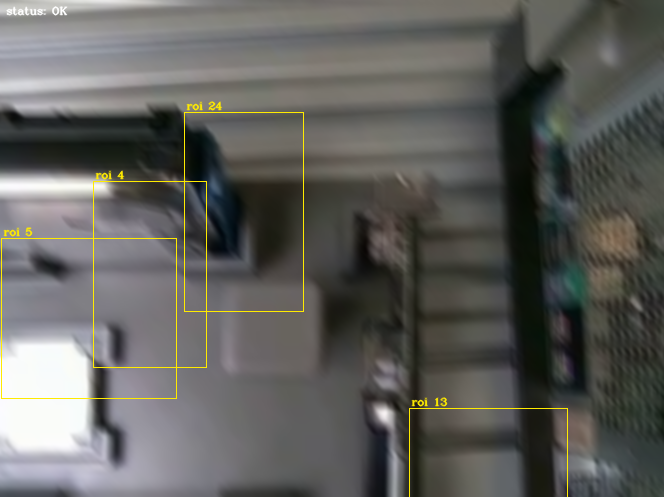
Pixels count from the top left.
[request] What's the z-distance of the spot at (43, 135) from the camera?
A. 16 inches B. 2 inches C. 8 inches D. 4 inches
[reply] C
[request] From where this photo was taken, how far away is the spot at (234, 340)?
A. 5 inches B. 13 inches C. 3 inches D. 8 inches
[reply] D
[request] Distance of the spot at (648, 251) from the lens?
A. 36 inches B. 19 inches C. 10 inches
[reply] C
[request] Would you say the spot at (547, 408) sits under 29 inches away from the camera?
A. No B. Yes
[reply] B
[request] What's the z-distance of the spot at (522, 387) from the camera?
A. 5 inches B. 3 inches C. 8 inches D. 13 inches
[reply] D
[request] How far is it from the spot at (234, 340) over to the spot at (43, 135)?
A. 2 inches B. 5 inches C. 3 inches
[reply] C
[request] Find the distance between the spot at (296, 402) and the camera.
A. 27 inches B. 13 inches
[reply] B
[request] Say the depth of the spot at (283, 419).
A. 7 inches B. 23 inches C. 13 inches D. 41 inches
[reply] C
